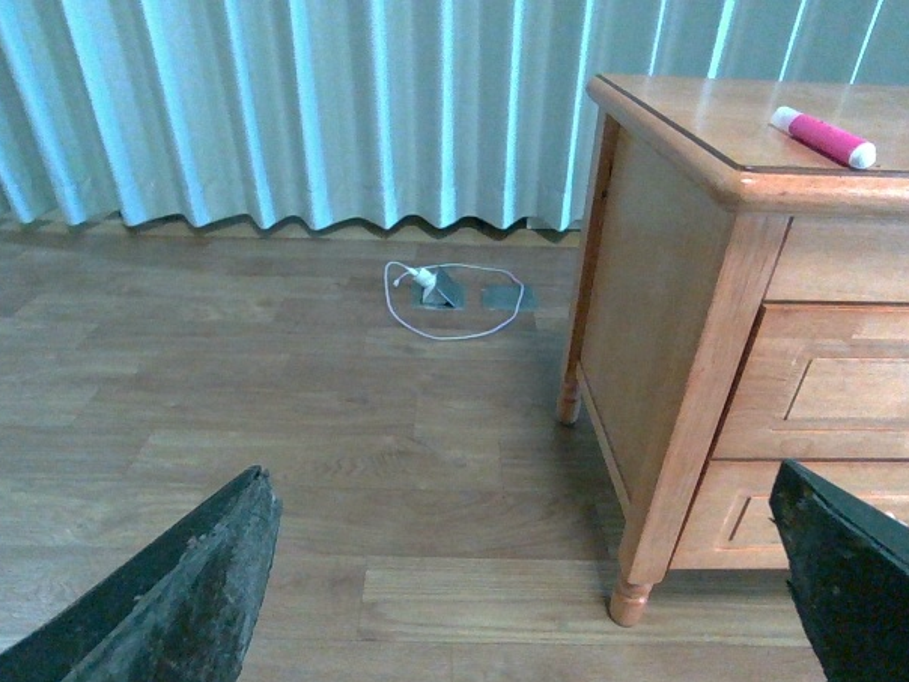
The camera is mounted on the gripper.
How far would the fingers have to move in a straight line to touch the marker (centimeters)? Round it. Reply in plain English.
I estimate 39 centimetres.
